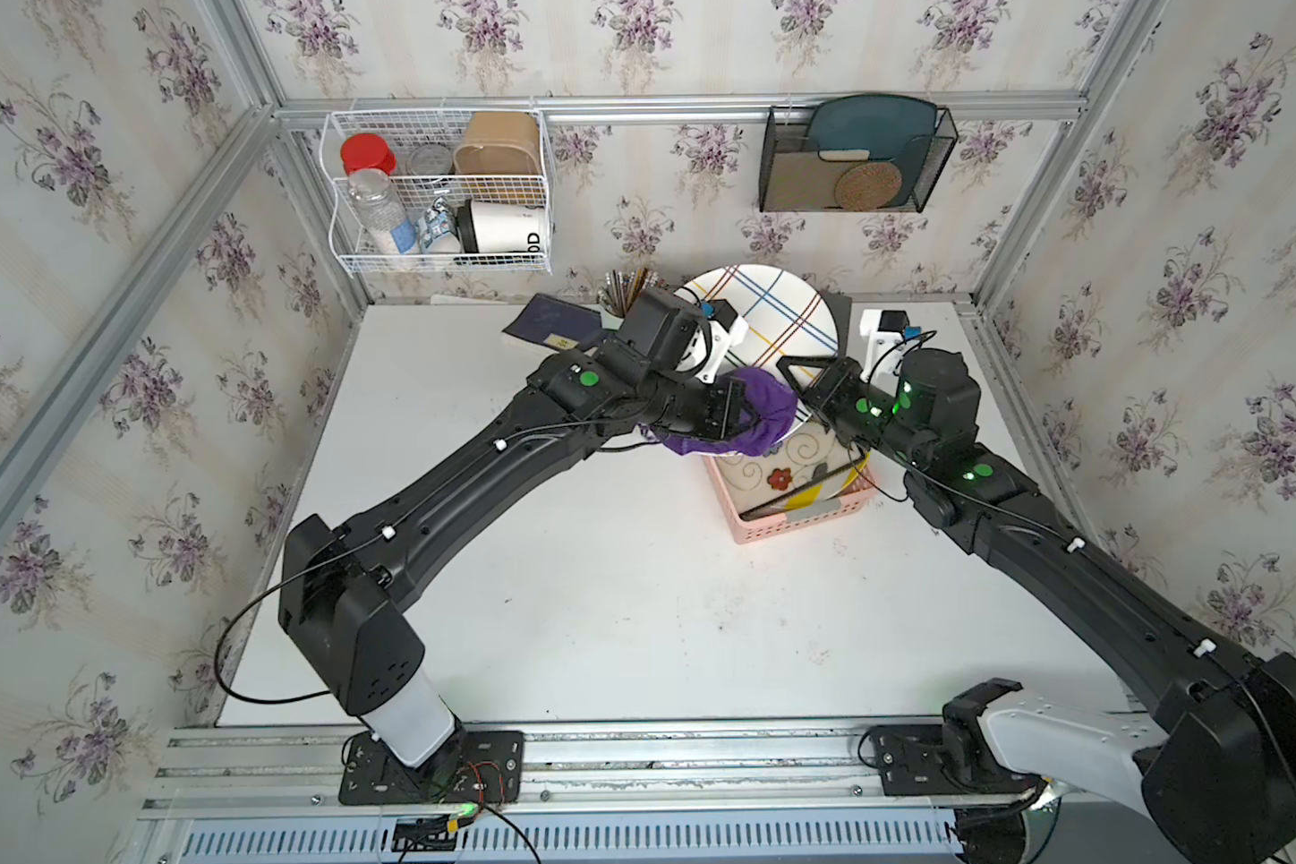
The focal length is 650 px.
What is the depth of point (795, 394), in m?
0.712
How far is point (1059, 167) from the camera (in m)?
1.028
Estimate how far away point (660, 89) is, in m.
0.979
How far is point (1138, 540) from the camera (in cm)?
91.0
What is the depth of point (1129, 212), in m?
0.929
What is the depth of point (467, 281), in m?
1.237
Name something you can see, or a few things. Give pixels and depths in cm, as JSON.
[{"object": "teal plate in organizer", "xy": [899, 132], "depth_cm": 96.4}, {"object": "round cork coaster", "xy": [864, 185], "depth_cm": 98.7}, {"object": "clear plastic bottle", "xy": [369, 189], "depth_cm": 86.8}]
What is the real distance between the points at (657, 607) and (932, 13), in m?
0.889
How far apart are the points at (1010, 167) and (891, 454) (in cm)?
67.2
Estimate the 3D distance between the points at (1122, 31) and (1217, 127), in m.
0.195
